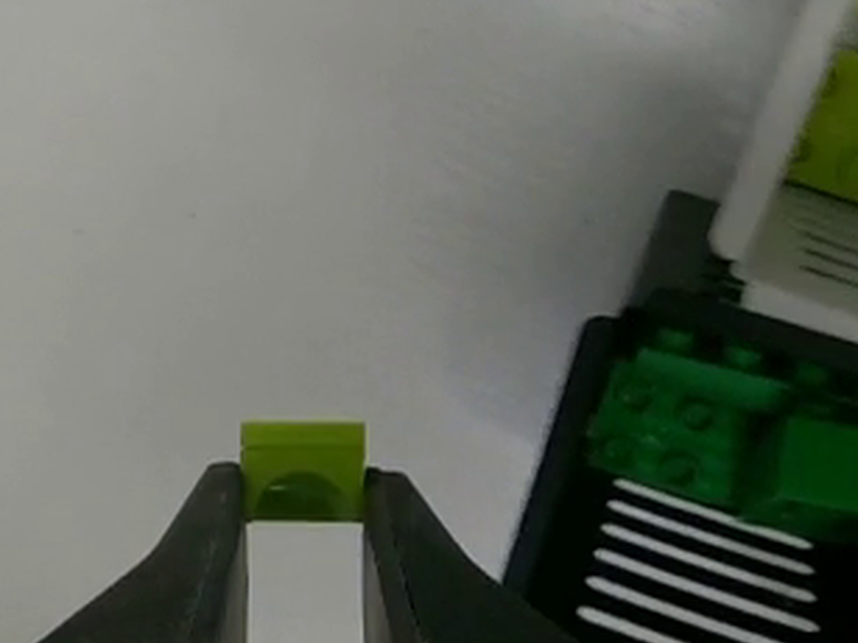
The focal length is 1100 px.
[request] Tell me the width of the lime-green lego seen at x=303, y=465 in the real world. I need it in cm. Return JSON.
[reply] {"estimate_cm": 1.5}
[request] Please tell me the depth of the lime-green lego seen at x=303, y=465 as seen from the camera. I need it in cm. Return JSON.
[reply] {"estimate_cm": 14.1}
[request] Give the depth of the black slatted bin relative to the camera. I need it in cm. Return JSON.
[reply] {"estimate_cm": 25.1}
